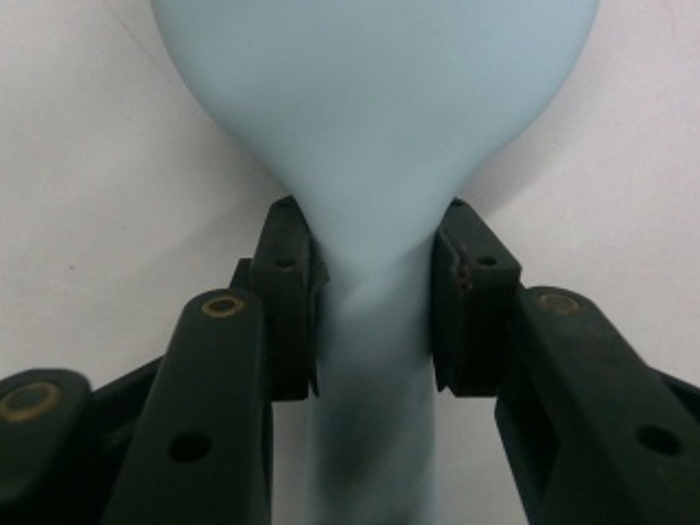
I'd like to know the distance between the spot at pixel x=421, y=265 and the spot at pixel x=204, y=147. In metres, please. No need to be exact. approx 0.06m
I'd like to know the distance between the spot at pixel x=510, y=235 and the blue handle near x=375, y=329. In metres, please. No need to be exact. approx 0.04m
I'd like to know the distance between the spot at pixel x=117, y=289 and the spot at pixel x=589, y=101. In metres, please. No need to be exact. approx 0.12m
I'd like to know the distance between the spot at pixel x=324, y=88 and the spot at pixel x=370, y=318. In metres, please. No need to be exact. approx 0.04m
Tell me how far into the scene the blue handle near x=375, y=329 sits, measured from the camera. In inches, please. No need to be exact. Estimated at 3in.
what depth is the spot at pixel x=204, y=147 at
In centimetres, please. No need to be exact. Roughly 11cm from the viewpoint.
